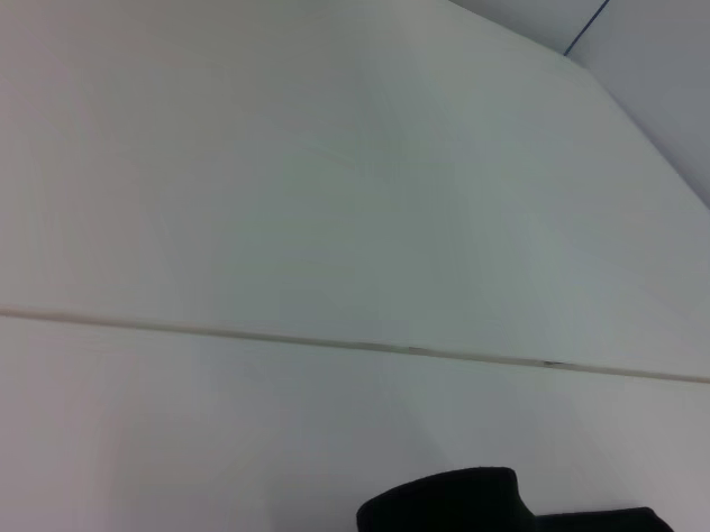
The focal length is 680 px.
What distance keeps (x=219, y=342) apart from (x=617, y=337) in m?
0.307

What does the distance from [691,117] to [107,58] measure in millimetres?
728

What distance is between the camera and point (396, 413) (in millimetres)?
321

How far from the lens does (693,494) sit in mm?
405

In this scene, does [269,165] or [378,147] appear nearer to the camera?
[269,165]

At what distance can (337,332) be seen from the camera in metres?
0.336

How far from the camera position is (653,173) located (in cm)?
79.5

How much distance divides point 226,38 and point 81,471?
34.5cm

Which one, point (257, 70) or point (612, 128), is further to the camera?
point (612, 128)

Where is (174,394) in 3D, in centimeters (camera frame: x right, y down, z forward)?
(-7.0, 5.0, 26.6)

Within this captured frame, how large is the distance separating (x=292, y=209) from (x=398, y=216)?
83mm

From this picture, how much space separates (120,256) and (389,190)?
0.678 feet

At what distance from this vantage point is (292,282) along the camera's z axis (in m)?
0.343

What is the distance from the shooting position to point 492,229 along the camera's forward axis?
493 mm

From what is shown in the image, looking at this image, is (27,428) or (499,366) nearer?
(27,428)

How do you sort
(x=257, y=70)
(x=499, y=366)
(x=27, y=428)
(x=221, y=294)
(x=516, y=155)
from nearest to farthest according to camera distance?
1. (x=27, y=428)
2. (x=221, y=294)
3. (x=499, y=366)
4. (x=257, y=70)
5. (x=516, y=155)

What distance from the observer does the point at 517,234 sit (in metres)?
0.510

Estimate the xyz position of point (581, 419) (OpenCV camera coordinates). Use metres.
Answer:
(0.130, 0.088, 0.396)

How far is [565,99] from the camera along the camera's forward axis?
0.822 metres

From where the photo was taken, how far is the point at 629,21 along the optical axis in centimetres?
93.8

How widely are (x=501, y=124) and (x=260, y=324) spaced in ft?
1.367

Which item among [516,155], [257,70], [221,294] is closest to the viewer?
[221,294]

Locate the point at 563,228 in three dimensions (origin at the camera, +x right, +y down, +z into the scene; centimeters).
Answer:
(16.9, -3.1, 55.9)
